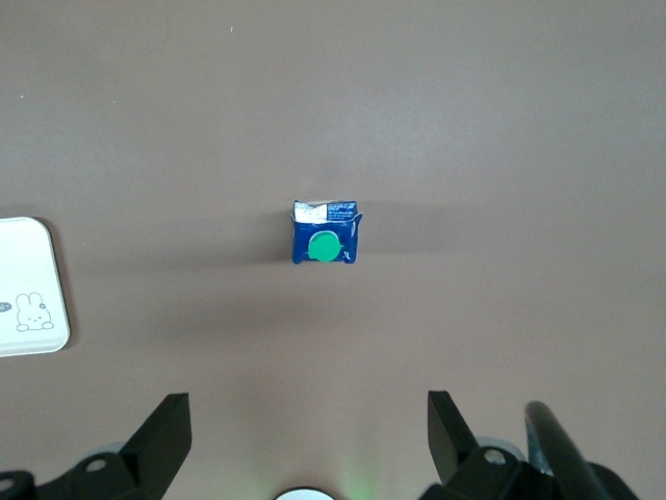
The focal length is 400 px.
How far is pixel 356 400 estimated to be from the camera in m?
0.68

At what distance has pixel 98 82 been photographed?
0.59 m

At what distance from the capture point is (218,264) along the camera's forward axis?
638 mm

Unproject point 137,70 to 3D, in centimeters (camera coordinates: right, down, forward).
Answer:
(-29.0, -26.6, 58.6)

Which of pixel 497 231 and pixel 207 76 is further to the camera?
pixel 497 231

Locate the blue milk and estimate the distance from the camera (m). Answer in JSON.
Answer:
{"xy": [325, 234], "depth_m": 0.419}

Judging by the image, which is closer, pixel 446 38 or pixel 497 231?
pixel 446 38

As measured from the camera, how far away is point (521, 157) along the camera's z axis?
0.61 m

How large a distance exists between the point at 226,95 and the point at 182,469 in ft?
2.08

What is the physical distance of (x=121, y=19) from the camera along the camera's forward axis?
57.3 centimetres

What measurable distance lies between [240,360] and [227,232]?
21.4cm

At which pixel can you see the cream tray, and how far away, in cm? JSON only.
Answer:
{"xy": [32, 288], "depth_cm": 63.5}

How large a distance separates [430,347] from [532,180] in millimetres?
308

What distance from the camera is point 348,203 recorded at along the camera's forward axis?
1.404ft

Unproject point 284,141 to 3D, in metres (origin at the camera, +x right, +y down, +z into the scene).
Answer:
(-0.076, -0.166, 0.605)

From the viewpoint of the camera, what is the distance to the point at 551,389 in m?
0.68

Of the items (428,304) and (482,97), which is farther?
(428,304)

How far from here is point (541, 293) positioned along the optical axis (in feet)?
2.12

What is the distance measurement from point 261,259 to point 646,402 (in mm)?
694
